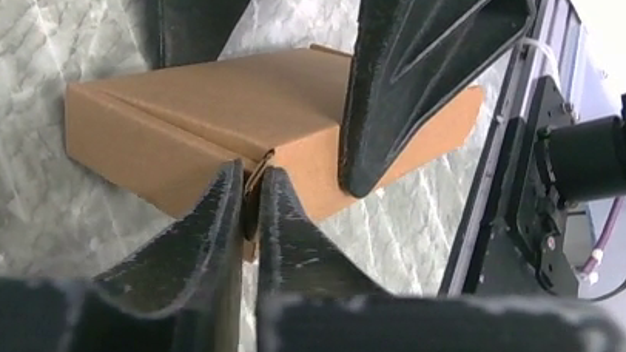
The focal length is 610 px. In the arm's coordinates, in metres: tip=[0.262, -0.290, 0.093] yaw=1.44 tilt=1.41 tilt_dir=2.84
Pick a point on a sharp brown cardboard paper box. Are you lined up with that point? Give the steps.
Sharp brown cardboard paper box: pixel (156, 133)
Going straight down, the gripper lands at: (91, 235)
Offset right in the image ≈ -0.012 m (as if seen from straight overhead; perspective puts the point's pixel right of the landing spot)
Offset up in the image ≈ 0.018 m
Image right, in the arm's axes = (cos(yaw), sin(yaw)) = (cos(1.44), sin(1.44)) = (0.130, 0.991)
Image up, in the arm's axes = (-sin(yaw), cos(yaw)) = (-0.991, 0.130)
Move = offset right × image right + offset up × image up = -0.012 × (0.130, 0.991) + 0.018 × (-0.991, 0.130) = (-0.019, -0.010) m
Goal = tip + move = (0.262, -0.290) + (-0.019, -0.010) = (0.243, -0.300) m
Length of the move = √((-0.019)² + (-0.010)²) = 0.021 m
Lined up (within 0.02 m)? 0.021 ≥ 0.02, so no
